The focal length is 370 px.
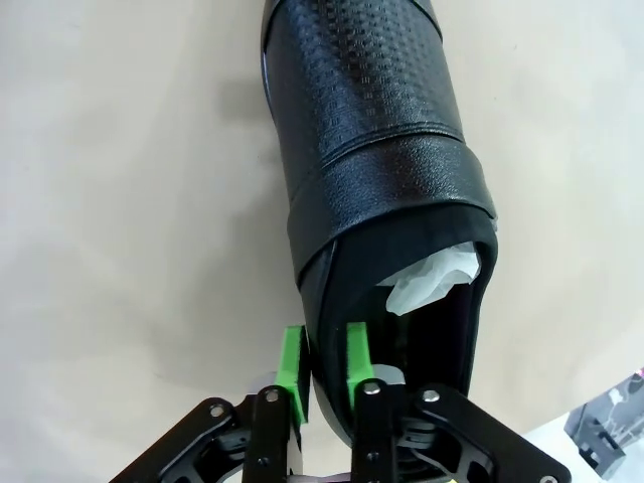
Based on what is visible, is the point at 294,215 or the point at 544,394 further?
the point at 544,394

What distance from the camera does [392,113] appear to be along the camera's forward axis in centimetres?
10.7

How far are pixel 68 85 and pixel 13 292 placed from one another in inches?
5.00

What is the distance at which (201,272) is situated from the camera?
18.4 centimetres

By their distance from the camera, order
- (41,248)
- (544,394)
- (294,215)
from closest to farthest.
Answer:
1. (294,215)
2. (41,248)
3. (544,394)

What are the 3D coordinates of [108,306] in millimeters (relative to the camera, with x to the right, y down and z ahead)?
(-121, 33, 179)

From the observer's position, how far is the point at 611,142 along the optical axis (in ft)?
0.702

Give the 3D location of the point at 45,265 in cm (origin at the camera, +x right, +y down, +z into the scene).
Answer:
(-15.7, 1.0, 16.4)

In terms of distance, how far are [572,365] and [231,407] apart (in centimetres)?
32.5

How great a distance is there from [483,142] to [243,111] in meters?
0.136

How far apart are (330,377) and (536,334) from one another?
8.32 inches

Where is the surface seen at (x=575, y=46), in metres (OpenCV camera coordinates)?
(0.178, -0.142, 0.186)

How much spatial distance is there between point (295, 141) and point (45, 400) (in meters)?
0.244

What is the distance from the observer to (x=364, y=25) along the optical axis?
11.5 cm

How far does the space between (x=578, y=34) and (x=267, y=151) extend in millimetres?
236

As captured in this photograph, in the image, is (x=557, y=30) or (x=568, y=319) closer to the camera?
(x=557, y=30)

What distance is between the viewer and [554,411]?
0.294m

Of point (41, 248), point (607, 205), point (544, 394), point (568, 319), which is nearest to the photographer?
point (41, 248)

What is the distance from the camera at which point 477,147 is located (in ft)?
0.637

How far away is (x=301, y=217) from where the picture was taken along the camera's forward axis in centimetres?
11.8

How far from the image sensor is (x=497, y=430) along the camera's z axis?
0.079m

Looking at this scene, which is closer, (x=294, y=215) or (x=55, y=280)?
(x=294, y=215)

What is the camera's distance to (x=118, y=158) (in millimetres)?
159
